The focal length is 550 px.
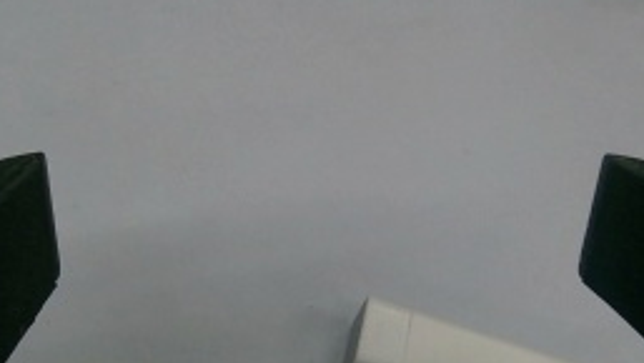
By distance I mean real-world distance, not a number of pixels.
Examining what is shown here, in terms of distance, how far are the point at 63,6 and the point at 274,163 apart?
11.4 cm

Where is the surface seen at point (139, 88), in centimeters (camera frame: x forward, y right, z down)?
(19.5, -6.7, -3.4)

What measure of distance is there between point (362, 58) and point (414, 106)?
0.032m

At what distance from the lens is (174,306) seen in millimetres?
150

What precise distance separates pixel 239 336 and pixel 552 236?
11.5 centimetres

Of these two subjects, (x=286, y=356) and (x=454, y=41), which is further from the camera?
(x=454, y=41)

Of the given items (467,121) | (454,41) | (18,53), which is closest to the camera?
(18,53)

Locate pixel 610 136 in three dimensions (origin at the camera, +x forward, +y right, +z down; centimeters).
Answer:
(23.5, 12.0, -1.9)

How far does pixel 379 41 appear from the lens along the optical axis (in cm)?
24.1

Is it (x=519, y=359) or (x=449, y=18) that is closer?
(x=519, y=359)

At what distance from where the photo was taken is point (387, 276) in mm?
171

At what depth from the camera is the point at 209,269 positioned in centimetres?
15.9

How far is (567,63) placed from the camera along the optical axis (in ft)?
0.859

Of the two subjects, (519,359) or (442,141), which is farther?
(442,141)

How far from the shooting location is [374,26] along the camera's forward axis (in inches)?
9.74

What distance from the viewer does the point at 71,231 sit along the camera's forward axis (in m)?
0.156

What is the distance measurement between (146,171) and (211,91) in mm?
44

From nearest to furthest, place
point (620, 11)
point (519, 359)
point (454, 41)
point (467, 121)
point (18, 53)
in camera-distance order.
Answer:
point (519, 359)
point (18, 53)
point (467, 121)
point (454, 41)
point (620, 11)

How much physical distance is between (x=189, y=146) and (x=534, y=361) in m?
0.122

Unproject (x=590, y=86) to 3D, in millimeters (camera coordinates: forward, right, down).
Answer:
(255, 121, -44)

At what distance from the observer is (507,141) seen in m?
0.220

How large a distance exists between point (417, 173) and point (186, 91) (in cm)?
9.0

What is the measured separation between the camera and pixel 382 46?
0.240m
